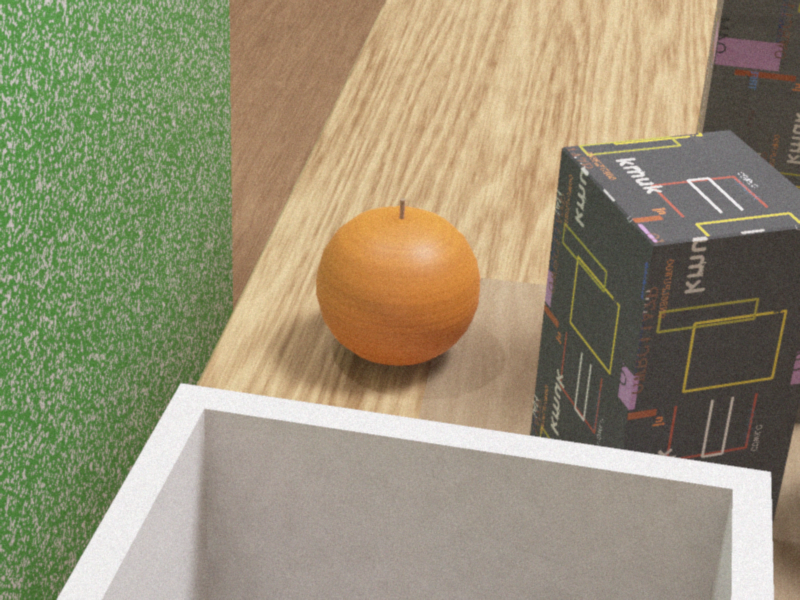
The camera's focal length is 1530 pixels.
1. How far off is the point at (152, 559) from whoever took this picture?
18.9 inches
2. How far off is the point at (284, 401) from whoever took this picture?
20.5 inches
3. How far off is the point at (115, 24) from whoever took this picture?
52.8 inches
4. How far off is the point at (405, 408) from whoever took this picture?
28.8 inches
5. How far off is the point at (617, 189) from whoever took this picture?
20.9 inches
6. How far off is the point at (321, 587) from whoever took this picture?
21.5 inches
